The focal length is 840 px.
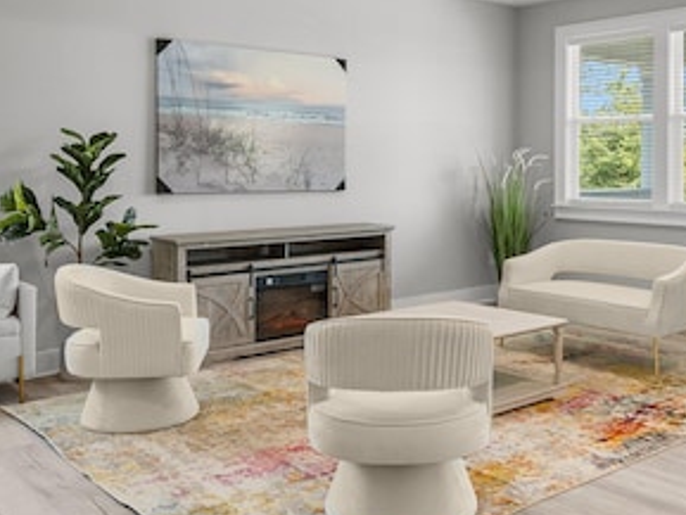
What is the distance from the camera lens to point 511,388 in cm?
457

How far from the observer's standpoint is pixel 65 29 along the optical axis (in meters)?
5.28

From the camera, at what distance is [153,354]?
4048 mm

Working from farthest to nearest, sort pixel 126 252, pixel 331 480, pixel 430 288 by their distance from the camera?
1. pixel 430 288
2. pixel 126 252
3. pixel 331 480

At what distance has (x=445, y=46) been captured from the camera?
23.4 ft

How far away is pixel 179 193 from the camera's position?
19.0 feet

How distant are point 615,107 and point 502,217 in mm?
1361

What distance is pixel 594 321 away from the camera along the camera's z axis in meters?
5.02

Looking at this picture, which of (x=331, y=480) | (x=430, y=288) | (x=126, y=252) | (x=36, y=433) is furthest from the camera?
(x=430, y=288)

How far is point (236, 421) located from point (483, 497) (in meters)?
1.46

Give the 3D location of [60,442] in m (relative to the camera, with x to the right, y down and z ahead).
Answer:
(-1.25, 0.81, 4.04)

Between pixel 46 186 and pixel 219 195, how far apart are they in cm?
116

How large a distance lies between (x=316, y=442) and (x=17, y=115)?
126 inches

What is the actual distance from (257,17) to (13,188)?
6.77ft

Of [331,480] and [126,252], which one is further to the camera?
[126,252]

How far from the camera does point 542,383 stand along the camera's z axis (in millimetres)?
4693

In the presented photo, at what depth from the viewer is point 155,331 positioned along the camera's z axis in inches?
158

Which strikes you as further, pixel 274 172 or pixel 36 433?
pixel 274 172

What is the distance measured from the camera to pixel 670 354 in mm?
5384

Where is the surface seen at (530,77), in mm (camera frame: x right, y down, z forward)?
(1741, -1673, 7557)

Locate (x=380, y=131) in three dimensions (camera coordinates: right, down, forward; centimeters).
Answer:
(32, -103, 682)

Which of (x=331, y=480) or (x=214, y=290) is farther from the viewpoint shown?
(x=214, y=290)

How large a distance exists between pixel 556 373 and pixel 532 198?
3.22 meters
